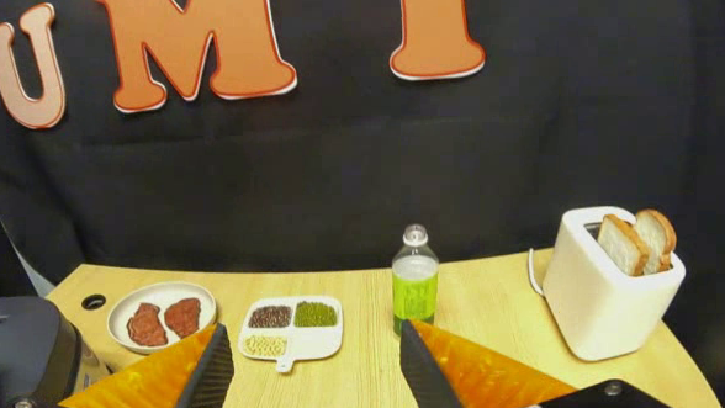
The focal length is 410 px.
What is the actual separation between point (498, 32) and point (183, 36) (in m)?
0.543

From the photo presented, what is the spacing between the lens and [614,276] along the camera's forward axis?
1.315 feet

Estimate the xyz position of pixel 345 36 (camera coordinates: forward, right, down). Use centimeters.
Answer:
(58.4, -2.1, -30.5)

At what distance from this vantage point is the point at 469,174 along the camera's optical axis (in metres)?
0.707

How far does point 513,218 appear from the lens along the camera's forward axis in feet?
2.470

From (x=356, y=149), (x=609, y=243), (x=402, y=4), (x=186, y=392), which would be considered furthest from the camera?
(x=356, y=149)

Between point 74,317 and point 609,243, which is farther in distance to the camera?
point 74,317

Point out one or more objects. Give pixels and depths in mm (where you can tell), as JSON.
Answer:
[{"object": "cooker", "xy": [12, 353]}, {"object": "green bottle", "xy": [414, 281], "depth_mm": 503}]

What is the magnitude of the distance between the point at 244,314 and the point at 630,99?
0.859 meters

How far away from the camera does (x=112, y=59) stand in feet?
1.881

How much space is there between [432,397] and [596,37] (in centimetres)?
73.7

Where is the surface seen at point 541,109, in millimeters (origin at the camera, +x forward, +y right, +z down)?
(645, 331, -181)

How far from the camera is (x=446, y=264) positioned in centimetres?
75.4

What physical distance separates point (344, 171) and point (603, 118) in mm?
521

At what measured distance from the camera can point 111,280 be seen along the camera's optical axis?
2.434 ft

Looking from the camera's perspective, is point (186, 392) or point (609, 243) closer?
point (186, 392)

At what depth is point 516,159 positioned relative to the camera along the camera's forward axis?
693mm

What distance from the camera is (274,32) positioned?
0.576m
